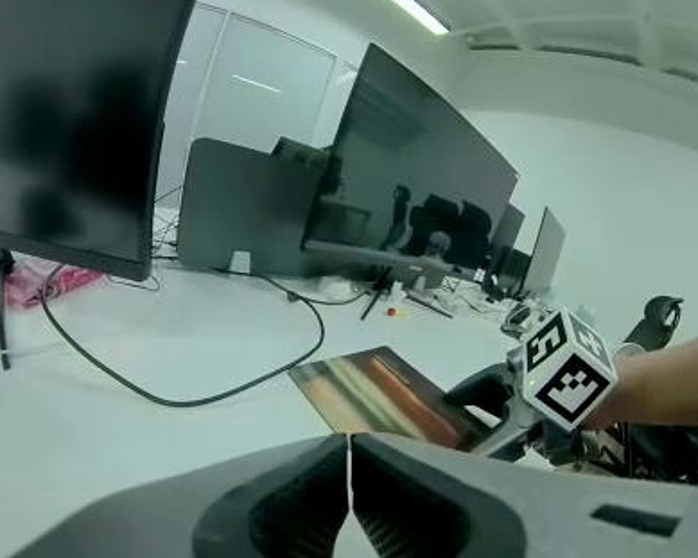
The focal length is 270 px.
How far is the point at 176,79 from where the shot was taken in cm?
190.1

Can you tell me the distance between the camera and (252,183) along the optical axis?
0.484m

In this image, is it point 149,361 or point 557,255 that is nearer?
point 149,361

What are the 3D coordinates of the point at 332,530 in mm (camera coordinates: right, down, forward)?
(-6, 92, 76)

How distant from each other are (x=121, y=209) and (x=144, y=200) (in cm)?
2.4

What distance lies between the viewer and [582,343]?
7.30 inches

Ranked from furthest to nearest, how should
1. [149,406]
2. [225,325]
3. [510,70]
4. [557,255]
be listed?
[510,70], [557,255], [225,325], [149,406]

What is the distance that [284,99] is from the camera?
2487mm

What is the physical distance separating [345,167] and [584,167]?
9.965ft

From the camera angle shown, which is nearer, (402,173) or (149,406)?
(149,406)

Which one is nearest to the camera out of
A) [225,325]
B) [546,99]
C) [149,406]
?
[149,406]

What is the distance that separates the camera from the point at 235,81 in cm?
217.9

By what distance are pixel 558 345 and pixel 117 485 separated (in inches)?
14.71

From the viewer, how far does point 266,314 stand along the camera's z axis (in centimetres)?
44.2

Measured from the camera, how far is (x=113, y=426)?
17.0 cm

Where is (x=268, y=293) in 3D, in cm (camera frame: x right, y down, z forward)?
(-15.9, 2.7, 52.1)

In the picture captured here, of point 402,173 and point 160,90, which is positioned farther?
point 402,173

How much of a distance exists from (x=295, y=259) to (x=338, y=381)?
340 mm

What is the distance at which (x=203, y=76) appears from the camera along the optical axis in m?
2.010

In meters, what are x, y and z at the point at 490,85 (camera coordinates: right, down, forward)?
(1.827, -2.544, 2.920)

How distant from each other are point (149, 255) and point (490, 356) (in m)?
0.653

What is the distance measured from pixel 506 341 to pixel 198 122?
9.471 ft

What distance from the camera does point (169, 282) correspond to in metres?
0.433
